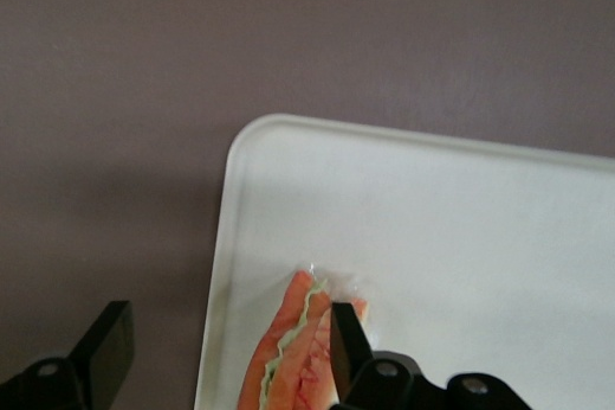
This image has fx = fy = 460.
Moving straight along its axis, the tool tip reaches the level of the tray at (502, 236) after 0.124 m.
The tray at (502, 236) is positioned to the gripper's right.
